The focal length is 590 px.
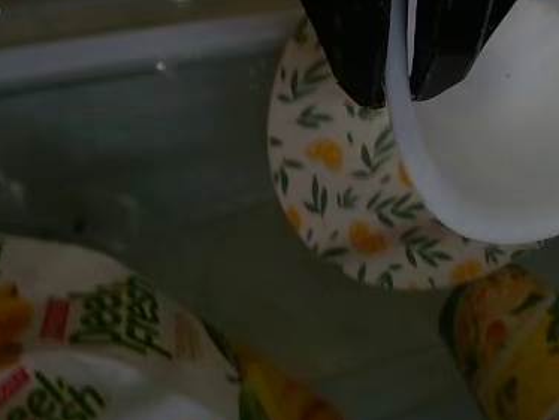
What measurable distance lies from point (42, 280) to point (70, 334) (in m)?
0.020

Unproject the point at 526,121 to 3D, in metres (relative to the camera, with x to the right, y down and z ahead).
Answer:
(0.062, -0.022, 0.141)

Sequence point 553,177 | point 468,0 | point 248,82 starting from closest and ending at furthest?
point 468,0 → point 553,177 → point 248,82

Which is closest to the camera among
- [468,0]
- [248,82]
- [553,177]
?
[468,0]

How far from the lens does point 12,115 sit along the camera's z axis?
0.174 m

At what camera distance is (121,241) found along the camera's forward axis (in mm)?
197

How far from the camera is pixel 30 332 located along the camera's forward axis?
15.8 centimetres

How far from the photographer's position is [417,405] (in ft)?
0.835

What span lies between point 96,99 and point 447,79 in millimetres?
125

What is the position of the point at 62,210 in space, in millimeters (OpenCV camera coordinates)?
(-65, 0, 188)

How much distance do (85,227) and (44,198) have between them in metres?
0.015

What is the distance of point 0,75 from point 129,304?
7.1 cm

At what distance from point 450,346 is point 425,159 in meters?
0.157

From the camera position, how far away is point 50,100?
0.573ft

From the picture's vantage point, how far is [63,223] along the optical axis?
0.620ft

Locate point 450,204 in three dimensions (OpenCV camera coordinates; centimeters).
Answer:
(3.0, -0.1, 10.1)

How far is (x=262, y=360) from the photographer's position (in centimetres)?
21.6

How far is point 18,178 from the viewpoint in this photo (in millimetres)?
181

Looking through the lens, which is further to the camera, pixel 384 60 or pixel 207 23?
pixel 207 23

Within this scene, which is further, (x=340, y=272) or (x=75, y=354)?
(x=340, y=272)

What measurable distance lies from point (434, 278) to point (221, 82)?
0.108m

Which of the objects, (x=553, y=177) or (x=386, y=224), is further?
(x=386, y=224)

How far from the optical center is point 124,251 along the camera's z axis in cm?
19.7
